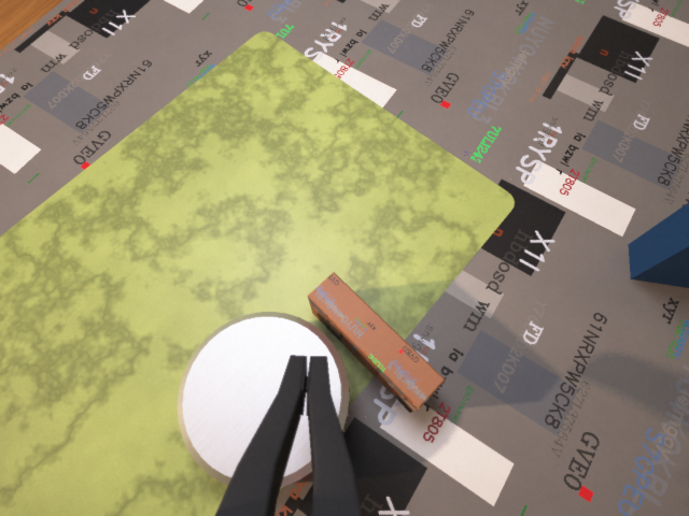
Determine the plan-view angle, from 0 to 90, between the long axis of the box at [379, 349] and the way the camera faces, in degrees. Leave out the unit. 43
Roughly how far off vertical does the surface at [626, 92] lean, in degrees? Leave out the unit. 90
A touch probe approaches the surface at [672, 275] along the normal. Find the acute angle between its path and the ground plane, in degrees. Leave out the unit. 0
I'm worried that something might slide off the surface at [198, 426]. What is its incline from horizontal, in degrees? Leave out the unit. 0
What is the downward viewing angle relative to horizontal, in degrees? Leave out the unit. 68
